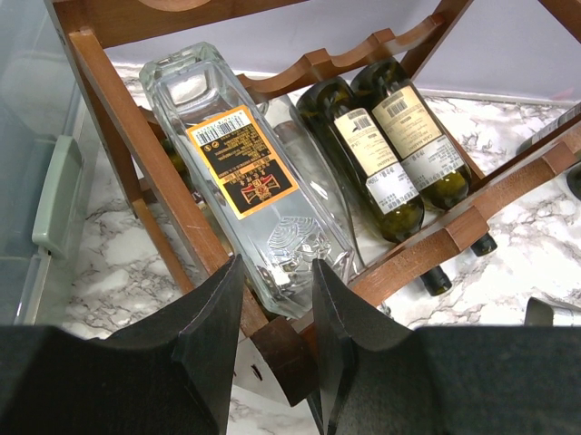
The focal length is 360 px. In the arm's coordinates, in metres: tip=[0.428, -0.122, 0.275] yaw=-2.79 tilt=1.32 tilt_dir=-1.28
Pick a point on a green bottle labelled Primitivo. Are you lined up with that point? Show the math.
Green bottle labelled Primitivo: at (354, 145)
Where the gripper would land, going straight down: (262, 288)
Offset right in the image ≈ 0.124 m
Offset up in the image ≈ 0.209 m
Image right, in the arm's axes = (cos(yaw), sin(yaw)) = (cos(-2.79), sin(-2.79)) = (-0.939, -0.344)
Image up, in the arm's axes = (-sin(yaw), cos(yaw)) = (0.344, -0.939)
Move = offset right * image right + offset up * image up = 0.124 * (-0.939, -0.344) + 0.209 * (0.344, -0.939) = (-0.045, -0.239) m
Target = tip + move = (0.428, -0.122) + (-0.045, -0.239) = (0.383, -0.361) m
Length of the move = sqrt((-0.045)^2 + (-0.239)^2) = 0.243 m
Lined up (within 0.02 m)? 0.243 >= 0.02, so no
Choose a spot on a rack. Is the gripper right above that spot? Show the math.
Rack: at (92, 26)
Where the gripper would land, going straight down: (262, 288)
Offset right in the image ≈ -0.099 m
Offset up in the image ≈ 0.123 m
Image right, in the arm's axes = (cos(yaw), sin(yaw)) = (cos(-2.79), sin(-2.79)) = (-0.939, -0.344)
Image up, in the arm's axes = (-sin(yaw), cos(yaw)) = (0.344, -0.939)
Move = offset right * image right + offset up * image up = -0.099 * (-0.939, -0.344) + 0.123 * (0.344, -0.939) = (0.135, -0.081) m
Target = tip + move = (0.428, -0.122) + (0.135, -0.081) = (0.563, -0.203) m
Length of the move = sqrt(0.135^2 + (-0.081)^2) = 0.157 m
Lined up (within 0.02 m)? 0.157 >= 0.02, so no
